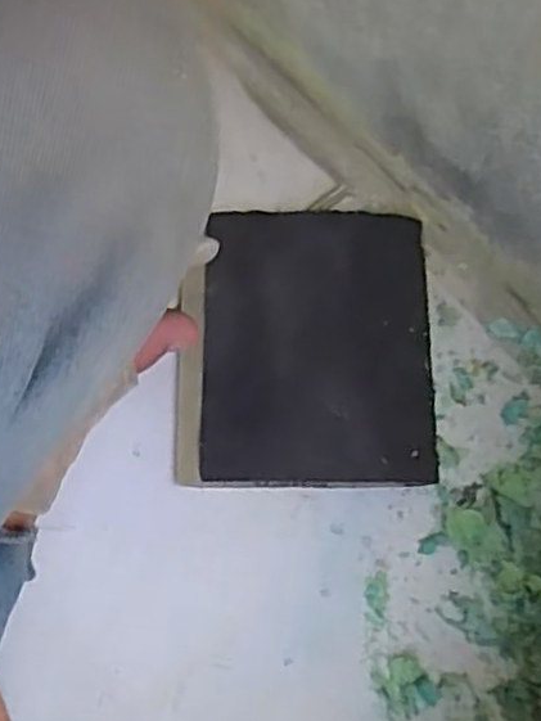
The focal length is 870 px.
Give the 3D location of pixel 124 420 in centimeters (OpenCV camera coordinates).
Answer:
(-6.7, 2.8, 39.4)

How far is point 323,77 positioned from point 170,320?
17.1cm

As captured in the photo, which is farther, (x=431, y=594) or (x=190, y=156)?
(x=431, y=594)

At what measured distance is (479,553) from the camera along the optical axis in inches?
15.37

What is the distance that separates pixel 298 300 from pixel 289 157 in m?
0.094

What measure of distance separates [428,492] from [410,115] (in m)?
0.174

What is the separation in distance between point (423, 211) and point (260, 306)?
0.104 metres

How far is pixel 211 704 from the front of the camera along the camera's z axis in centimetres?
36.5

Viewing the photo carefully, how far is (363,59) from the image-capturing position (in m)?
0.408

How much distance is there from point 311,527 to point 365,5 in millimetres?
229

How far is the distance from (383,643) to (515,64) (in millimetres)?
242

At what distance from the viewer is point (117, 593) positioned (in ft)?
1.225

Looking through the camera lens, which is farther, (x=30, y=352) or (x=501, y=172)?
(x=501, y=172)

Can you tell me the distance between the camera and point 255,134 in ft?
1.538

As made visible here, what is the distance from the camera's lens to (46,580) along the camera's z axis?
0.371 m

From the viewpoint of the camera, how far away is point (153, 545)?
38.1cm

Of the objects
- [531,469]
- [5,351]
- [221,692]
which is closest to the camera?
[5,351]

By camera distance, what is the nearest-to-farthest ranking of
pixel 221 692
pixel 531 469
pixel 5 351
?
pixel 5 351
pixel 221 692
pixel 531 469

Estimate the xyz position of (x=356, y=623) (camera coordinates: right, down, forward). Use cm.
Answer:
(3.7, 11.6, 37.7)

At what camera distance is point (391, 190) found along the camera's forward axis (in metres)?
0.457

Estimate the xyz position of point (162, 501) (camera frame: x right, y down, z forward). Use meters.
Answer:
(-0.049, 0.064, 0.388)

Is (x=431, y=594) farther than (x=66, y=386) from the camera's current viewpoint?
Yes

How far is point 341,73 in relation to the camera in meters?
0.432
